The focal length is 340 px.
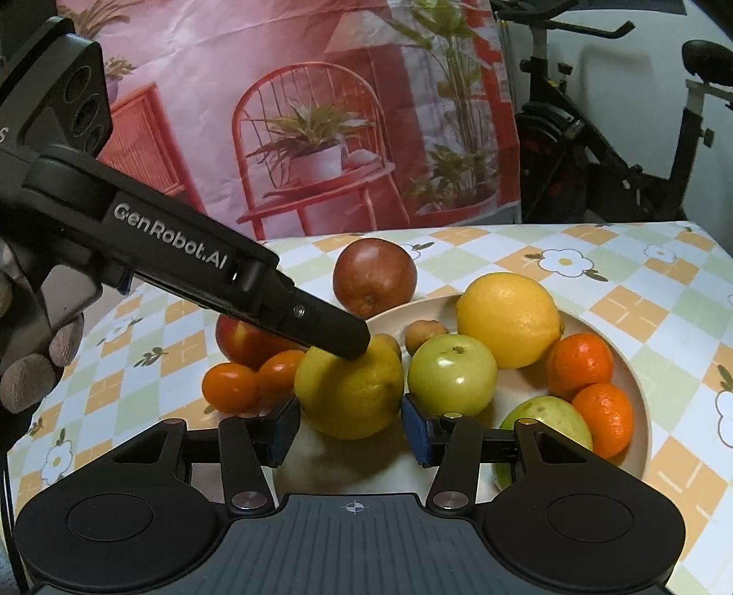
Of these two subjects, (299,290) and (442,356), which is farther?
(442,356)

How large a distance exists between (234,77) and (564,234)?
776mm

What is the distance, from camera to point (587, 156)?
838mm

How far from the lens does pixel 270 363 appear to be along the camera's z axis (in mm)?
217

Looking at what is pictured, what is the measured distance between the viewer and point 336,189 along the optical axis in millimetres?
877

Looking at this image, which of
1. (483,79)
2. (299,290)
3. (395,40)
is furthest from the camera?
(483,79)

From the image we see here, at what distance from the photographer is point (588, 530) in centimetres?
4.0

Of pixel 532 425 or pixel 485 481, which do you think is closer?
pixel 532 425

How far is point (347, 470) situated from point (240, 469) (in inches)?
4.43

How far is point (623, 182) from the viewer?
60.3cm

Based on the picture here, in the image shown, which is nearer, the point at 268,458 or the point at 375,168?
the point at 268,458

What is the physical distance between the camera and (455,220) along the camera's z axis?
41.68 inches

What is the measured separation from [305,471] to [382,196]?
889mm

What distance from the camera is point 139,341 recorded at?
1.187ft

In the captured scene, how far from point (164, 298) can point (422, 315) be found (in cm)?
38.8

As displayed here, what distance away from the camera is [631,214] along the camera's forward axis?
768mm

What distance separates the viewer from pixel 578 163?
85.5 centimetres

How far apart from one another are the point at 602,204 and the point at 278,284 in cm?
122.5

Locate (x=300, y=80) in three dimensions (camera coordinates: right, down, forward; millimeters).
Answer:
(-126, -597, 693)

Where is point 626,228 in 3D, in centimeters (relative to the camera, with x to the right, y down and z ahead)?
(32.7, -11.0, 29.7)

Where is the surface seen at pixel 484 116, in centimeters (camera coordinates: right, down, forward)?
(42.5, -65.4, 89.6)

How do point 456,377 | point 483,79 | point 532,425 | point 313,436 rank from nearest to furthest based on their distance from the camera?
point 532,425
point 456,377
point 313,436
point 483,79

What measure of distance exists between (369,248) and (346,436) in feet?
0.50
